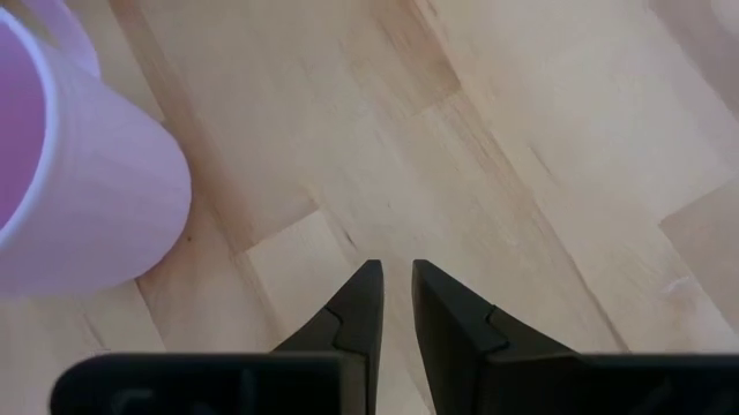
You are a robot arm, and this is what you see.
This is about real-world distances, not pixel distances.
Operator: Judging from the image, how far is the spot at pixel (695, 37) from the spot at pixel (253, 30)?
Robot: approximately 23.1 centimeters
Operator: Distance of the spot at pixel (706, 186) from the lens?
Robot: approximately 18.1 centimeters
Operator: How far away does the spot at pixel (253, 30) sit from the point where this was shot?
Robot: approximately 19.6 centimeters
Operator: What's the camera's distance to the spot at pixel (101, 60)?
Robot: approximately 19.4 centimeters
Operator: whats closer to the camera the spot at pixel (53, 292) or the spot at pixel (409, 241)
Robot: the spot at pixel (53, 292)
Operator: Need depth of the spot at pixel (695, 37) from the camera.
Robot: approximately 19.4 centimeters
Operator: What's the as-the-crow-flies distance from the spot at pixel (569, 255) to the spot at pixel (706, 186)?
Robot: approximately 7.7 centimeters
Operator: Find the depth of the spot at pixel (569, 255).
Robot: approximately 17.7 centimeters
